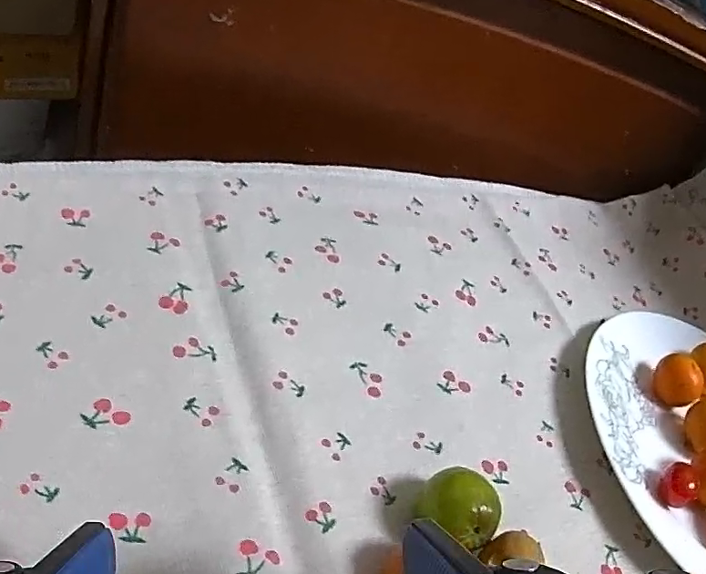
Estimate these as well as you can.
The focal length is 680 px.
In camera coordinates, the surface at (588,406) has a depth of 333 mm.
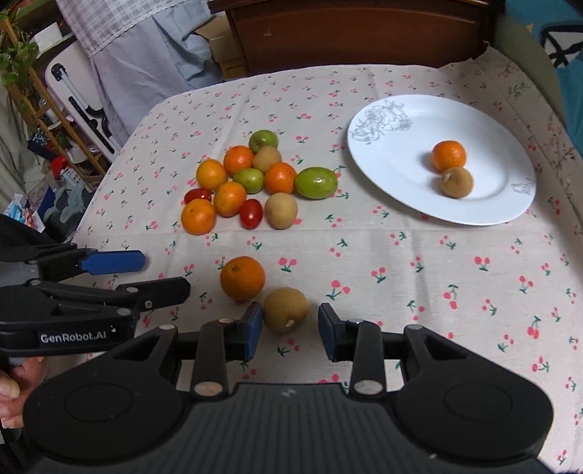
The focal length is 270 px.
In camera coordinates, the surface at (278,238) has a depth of 219 mm.
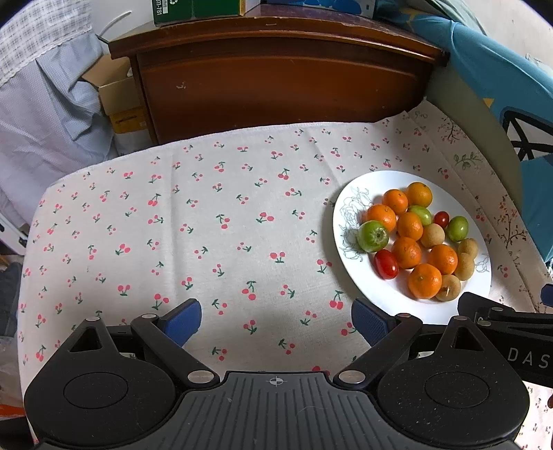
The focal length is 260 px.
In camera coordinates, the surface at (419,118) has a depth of 336 mm.
